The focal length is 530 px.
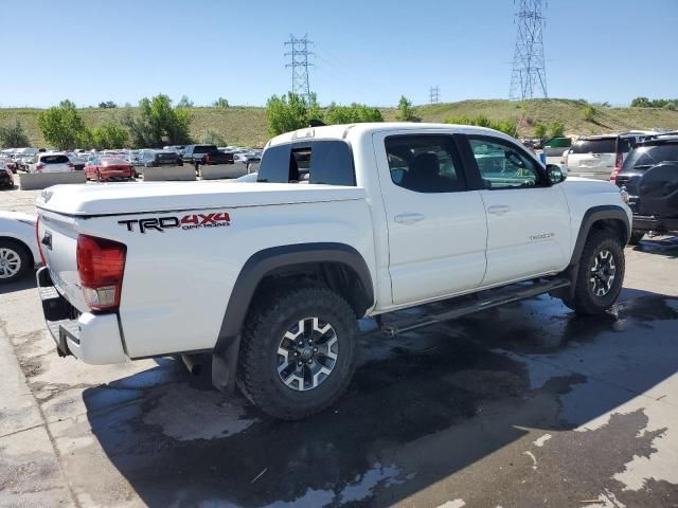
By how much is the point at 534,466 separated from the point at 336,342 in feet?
4.72

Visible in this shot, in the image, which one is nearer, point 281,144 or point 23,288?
point 281,144

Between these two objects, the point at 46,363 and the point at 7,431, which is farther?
the point at 46,363

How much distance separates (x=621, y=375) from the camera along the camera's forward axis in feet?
13.8

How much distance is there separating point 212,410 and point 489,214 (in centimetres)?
266

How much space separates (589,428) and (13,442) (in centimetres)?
371

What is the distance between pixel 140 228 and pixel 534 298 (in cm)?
499

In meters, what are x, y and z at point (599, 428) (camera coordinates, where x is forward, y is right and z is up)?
(3.43, 1.67, -1.12)

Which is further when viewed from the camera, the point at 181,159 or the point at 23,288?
the point at 181,159

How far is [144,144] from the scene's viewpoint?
7562 cm

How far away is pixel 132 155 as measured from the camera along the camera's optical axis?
4153cm

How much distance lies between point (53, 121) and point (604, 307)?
7545 centimetres

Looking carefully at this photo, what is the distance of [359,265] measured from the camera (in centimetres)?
364

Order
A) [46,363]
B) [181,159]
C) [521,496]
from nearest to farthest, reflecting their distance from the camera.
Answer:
[521,496], [46,363], [181,159]

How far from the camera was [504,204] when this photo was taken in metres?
4.54

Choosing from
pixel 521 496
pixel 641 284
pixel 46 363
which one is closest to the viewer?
pixel 521 496

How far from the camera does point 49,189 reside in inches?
152

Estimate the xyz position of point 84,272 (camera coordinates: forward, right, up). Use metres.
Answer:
(2.85, -1.36, -0.10)

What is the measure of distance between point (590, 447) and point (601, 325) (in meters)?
2.52

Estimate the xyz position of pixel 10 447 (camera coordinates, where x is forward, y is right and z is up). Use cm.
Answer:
(340, -209, -123)

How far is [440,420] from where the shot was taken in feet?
11.7

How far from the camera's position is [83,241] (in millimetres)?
2812

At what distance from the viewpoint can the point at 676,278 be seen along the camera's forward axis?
7.19m
